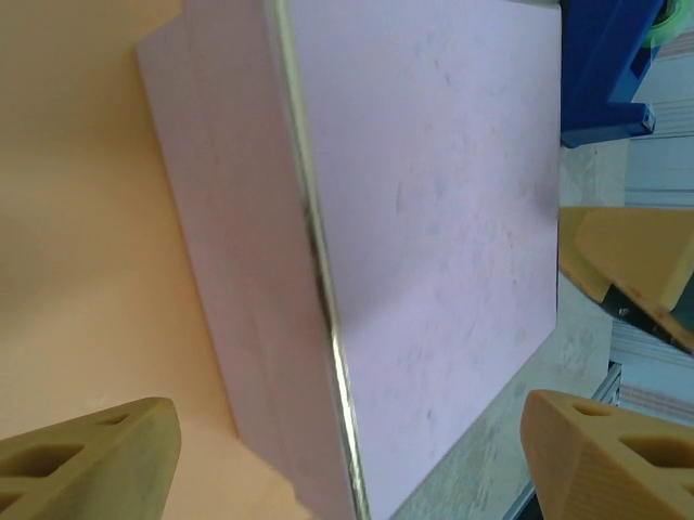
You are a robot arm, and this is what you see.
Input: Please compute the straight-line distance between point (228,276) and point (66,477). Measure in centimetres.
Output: approx. 7.0 cm
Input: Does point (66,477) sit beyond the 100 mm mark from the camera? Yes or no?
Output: no
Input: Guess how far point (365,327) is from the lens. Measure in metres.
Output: approx. 0.106 m
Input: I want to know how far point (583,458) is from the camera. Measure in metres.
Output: approx. 0.071 m
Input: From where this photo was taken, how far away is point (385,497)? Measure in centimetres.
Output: approx. 12.1 cm
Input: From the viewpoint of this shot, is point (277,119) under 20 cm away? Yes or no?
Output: yes
